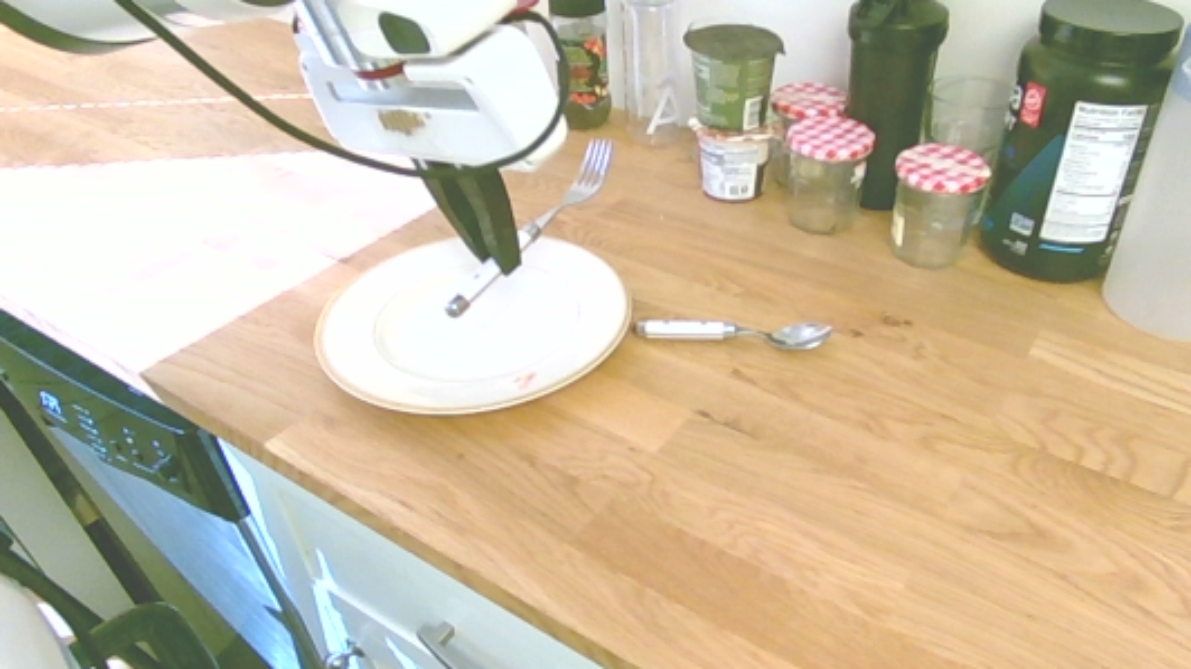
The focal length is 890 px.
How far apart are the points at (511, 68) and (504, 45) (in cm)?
1.3
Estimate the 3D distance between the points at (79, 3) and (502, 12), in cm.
19.5
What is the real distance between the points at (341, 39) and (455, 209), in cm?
13.9
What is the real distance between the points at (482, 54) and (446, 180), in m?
0.130
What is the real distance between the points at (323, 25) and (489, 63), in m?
0.097
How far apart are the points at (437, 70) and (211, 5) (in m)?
0.116
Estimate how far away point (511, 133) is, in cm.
49.8
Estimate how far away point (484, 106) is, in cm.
50.0
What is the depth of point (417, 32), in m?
0.466
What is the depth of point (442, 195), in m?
0.601
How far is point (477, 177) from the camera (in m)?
0.570
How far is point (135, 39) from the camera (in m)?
0.435
